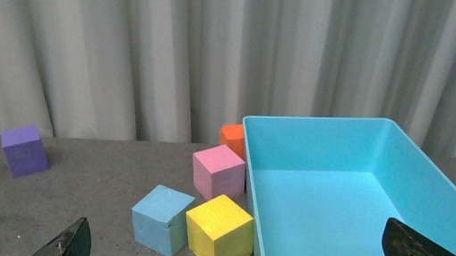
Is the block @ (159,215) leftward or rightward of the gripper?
left

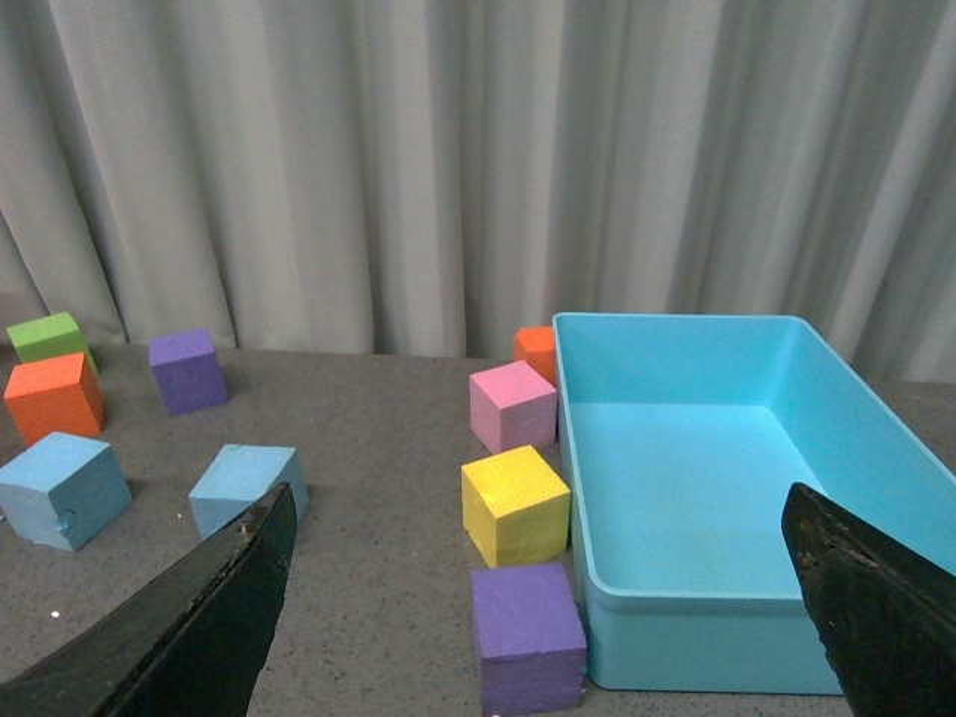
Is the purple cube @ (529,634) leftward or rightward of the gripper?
right

